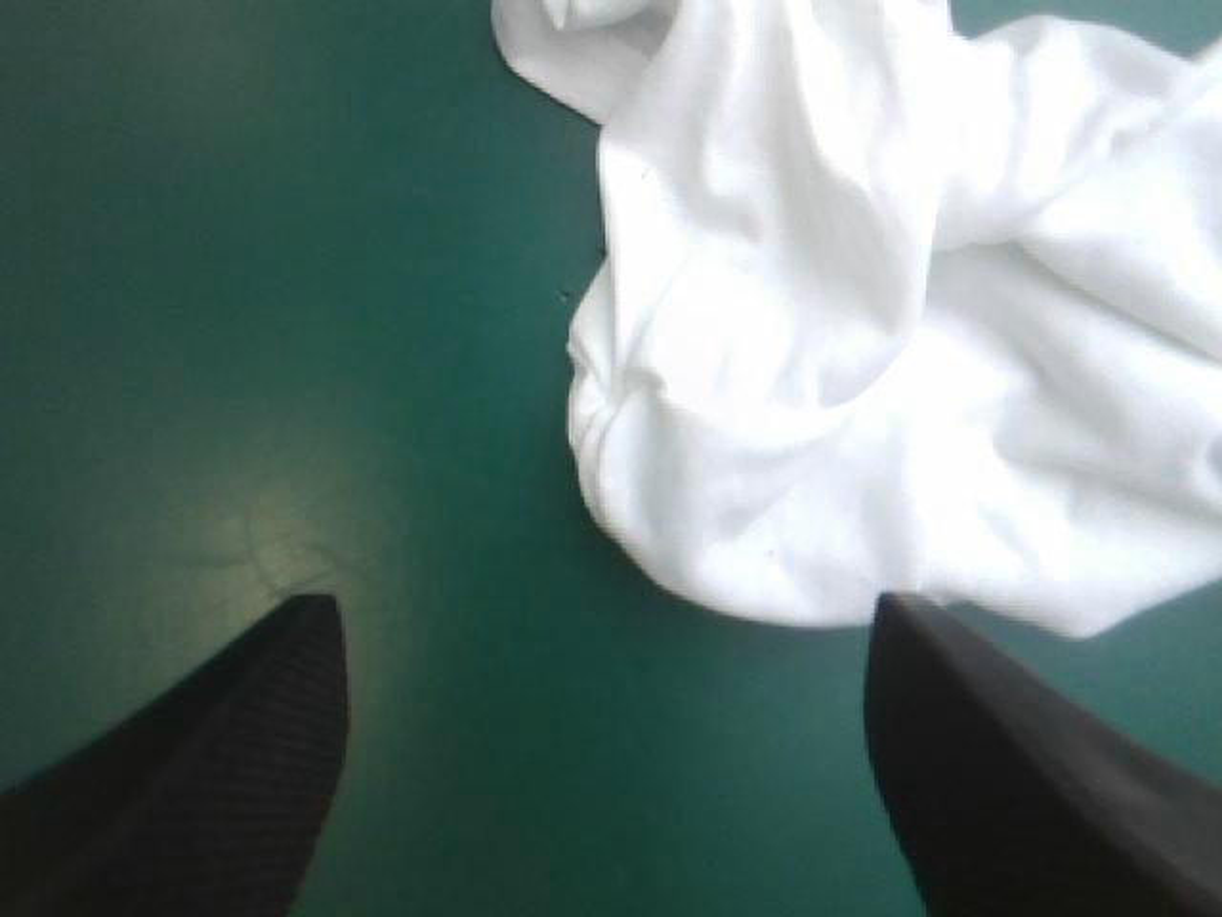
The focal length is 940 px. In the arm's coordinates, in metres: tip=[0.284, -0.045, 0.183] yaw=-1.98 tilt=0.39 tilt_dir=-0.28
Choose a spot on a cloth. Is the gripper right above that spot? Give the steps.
Cloth: at (898, 335)
Where the gripper would land: (631, 568)
Gap right in the image: about 0.057 m
Gap up in the image: about 0.048 m
Image right, in the arm's axes = (cos(yaw), sin(yaw)) = (cos(-1.98), sin(-1.98)) = (-0.398, -0.917)
Image up, in the arm's axes = (-sin(yaw), cos(yaw)) = (0.917, -0.398)
Move = gap right * image right + gap up * image up = 0.057 * (-0.398, -0.917) + 0.048 * (0.917, -0.398) = (0.021, -0.071) m
Target = tip + move = (0.284, -0.045) + (0.021, -0.071) = (0.305, -0.116) m
Distance to move = sqrt(0.021^2 + (-0.071)^2) = 0.074 m
Lined up (within 0.02 m)? 0.074 >= 0.02, so no
